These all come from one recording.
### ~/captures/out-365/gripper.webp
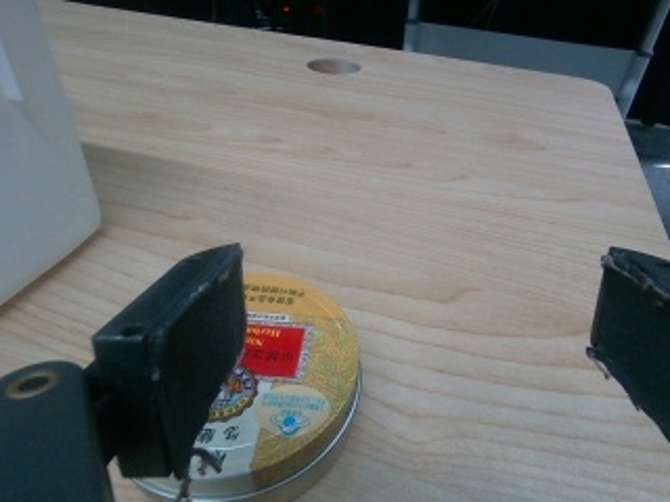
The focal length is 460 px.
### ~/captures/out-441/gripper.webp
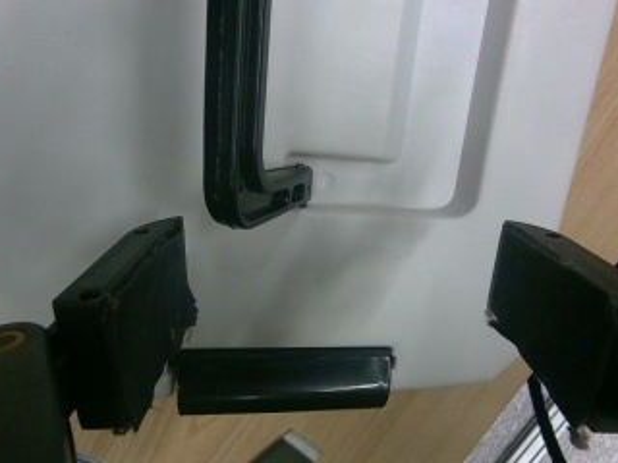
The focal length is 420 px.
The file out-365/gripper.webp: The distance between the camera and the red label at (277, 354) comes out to 13.0 centimetres.
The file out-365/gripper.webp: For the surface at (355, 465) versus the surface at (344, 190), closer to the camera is the surface at (355, 465).
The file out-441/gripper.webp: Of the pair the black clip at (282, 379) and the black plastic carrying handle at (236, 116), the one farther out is the black clip.
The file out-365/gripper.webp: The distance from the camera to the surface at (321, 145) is 28.8 centimetres.
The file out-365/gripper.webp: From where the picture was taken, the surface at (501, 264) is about 20.0 centimetres away.
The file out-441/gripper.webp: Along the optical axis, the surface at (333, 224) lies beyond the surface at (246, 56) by 5.5 centimetres.
